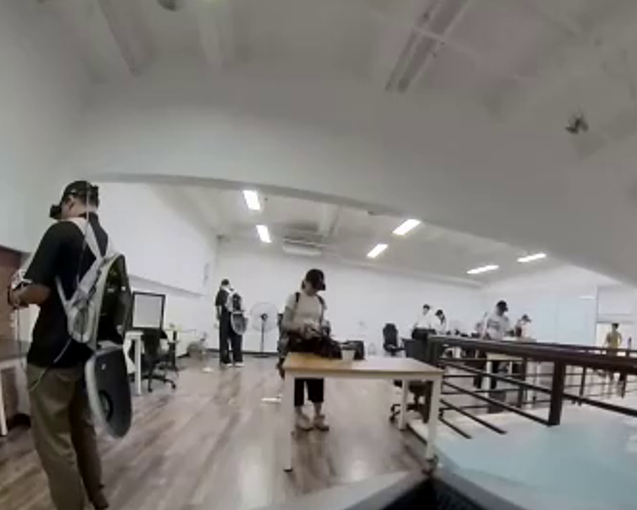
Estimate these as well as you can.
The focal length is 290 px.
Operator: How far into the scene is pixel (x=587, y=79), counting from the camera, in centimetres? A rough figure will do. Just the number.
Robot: 185
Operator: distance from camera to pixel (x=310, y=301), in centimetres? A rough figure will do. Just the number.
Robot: 304
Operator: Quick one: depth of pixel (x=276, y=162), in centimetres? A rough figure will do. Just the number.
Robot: 262
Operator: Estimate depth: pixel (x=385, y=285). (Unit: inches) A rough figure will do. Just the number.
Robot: 209
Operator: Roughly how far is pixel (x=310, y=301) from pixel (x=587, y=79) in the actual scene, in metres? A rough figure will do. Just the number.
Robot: 3.51
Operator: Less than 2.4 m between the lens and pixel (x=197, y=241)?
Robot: no
